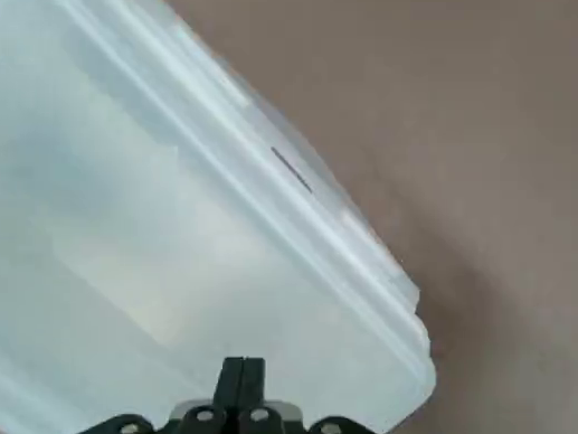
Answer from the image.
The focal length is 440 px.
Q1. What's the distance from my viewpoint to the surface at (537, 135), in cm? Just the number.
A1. 30

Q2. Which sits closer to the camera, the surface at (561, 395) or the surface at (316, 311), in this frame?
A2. surface at (316, 311)

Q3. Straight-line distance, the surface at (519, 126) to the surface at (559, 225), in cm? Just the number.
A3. 8

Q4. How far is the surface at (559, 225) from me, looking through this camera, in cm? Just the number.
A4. 32

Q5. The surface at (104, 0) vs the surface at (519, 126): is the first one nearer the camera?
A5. Yes

